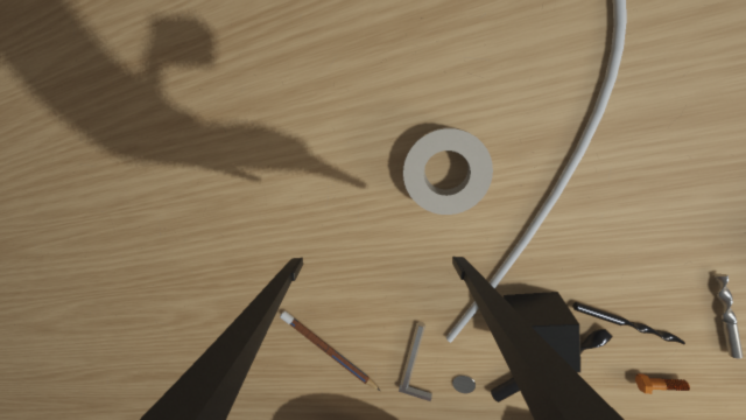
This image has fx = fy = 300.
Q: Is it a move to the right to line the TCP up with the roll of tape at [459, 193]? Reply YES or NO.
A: YES
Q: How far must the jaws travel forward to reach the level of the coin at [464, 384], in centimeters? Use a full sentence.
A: In the gripper's forward direction, the gap from the tips to the coin at [464, 384] measures 8.9cm.
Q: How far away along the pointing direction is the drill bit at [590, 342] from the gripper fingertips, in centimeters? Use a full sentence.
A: Counting only the direction the gripper points, the drill bit at [590, 342] is ahead of the jaw tips by 6.4cm.
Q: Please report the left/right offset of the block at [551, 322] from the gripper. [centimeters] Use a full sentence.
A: The lateral move that lines the hand up with the block at [551, 322] is 12.1cm to the right.
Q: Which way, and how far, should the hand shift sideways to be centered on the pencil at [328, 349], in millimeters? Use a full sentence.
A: The left-right offset of the pencil at [328, 349] with respect to the end effector is 47mm to the left.
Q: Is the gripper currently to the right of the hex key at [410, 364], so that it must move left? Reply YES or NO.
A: NO
